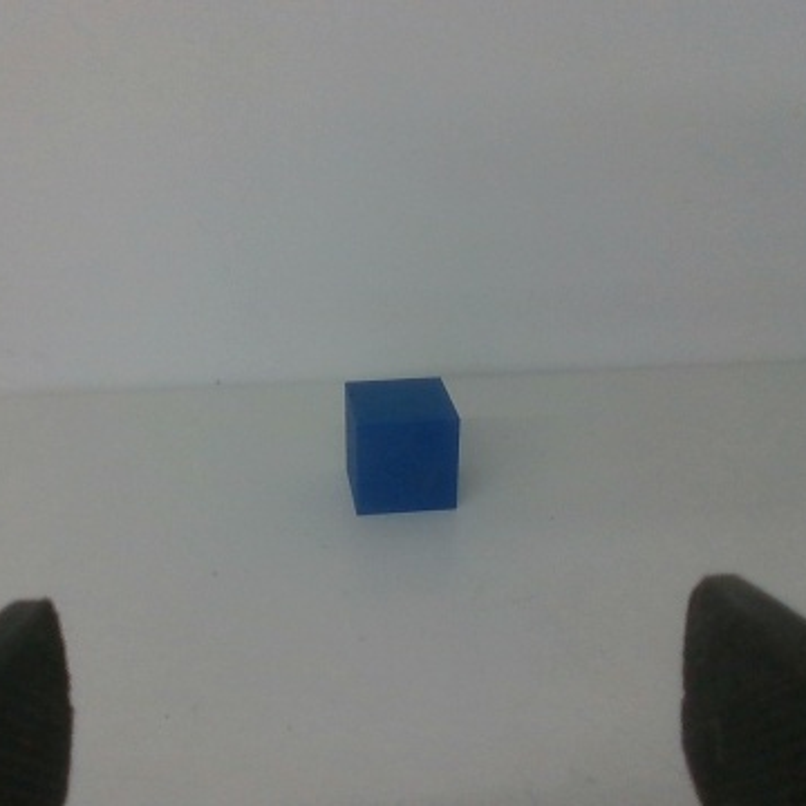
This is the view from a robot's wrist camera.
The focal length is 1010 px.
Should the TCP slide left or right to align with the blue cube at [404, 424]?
Right.
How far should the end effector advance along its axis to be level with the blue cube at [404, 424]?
34.3 centimeters.
